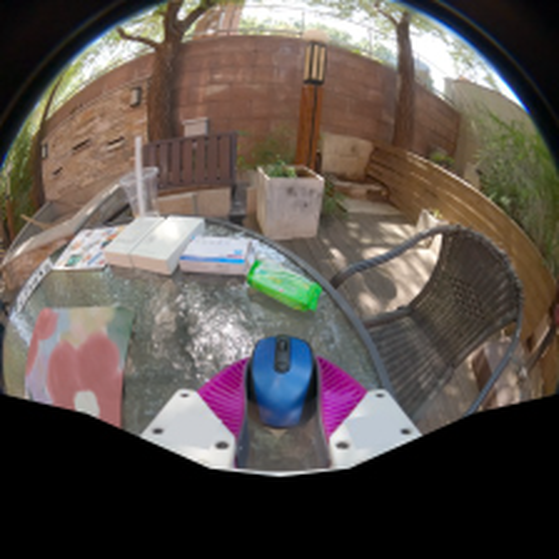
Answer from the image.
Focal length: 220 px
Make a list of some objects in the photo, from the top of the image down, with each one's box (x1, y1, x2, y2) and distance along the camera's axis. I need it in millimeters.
1. white box: [182, 117, 210, 137], 2196 mm
2. brown wooden bench: [142, 132, 245, 222], 878 mm
3. square stone planter: [257, 165, 324, 240], 1526 mm
4. clear plastic cup: [120, 167, 160, 217], 309 mm
5. white box: [130, 217, 205, 275], 280 mm
6. white box: [102, 217, 165, 267], 275 mm
7. white box: [180, 237, 255, 275], 289 mm
8. green plastic packet: [247, 260, 322, 309], 261 mm

